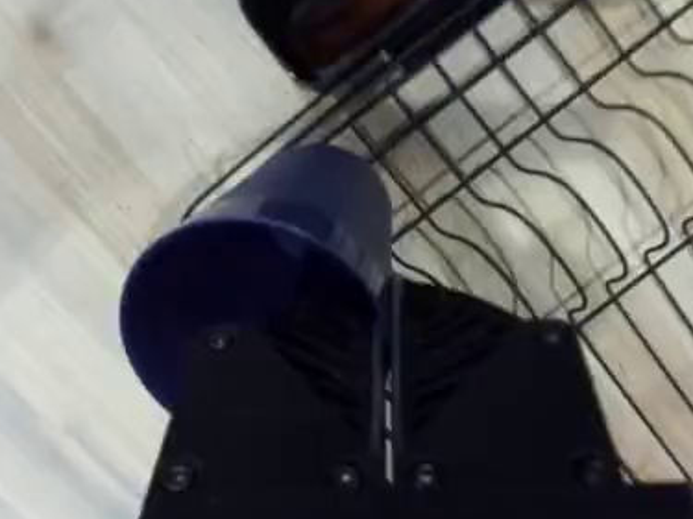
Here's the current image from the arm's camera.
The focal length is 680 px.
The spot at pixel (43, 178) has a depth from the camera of 36.8 cm.
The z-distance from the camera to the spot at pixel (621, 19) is 36.5 cm.
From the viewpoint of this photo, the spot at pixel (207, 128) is 36.7 cm away.
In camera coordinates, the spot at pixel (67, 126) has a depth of 36.3 cm.
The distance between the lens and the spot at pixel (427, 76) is 36.7 cm.
